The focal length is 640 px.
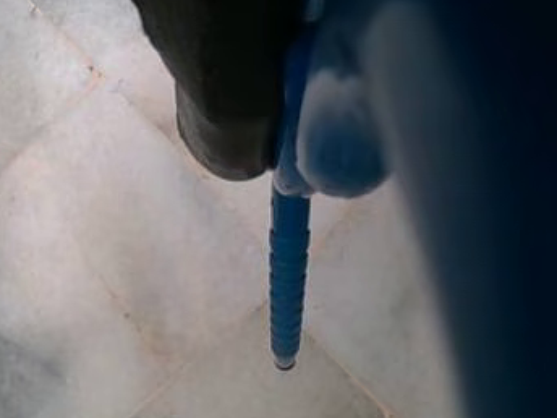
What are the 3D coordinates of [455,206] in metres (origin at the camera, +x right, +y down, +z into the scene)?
(0.022, 0.000, 0.081)

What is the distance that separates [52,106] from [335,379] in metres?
0.386

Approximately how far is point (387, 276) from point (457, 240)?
0.563m

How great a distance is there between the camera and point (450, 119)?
0.255ft

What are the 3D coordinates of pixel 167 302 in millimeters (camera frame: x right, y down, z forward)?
(-110, 92, 632)

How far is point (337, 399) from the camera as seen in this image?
64.2 centimetres

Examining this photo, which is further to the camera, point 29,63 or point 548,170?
point 29,63

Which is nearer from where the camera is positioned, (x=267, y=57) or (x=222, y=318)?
(x=267, y=57)

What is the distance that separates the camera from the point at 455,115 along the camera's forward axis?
7.7 cm

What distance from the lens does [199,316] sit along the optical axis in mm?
634

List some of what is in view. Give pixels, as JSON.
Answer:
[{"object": "blue ribbed plastic hanger", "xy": [289, 269]}]

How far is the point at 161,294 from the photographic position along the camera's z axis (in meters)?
0.632

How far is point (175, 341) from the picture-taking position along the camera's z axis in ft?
2.084

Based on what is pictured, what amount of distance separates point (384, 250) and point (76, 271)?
0.303 metres

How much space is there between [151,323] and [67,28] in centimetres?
29.6

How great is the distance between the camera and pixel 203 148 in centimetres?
10.1

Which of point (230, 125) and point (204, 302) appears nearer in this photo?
point (230, 125)

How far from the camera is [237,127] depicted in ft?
0.284
